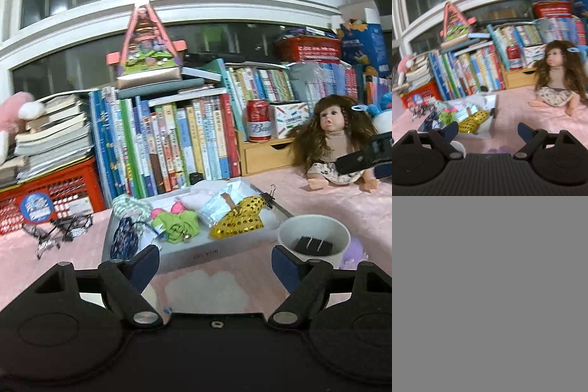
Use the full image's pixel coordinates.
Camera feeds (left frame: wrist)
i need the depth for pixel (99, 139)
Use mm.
Around 519 mm.
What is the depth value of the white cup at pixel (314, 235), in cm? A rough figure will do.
Around 24 cm.
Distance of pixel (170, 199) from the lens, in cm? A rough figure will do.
Around 53 cm.
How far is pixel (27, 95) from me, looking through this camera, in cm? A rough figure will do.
Around 46 cm.
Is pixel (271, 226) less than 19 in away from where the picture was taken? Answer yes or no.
Yes.
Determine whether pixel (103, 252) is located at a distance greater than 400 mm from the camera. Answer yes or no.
No.
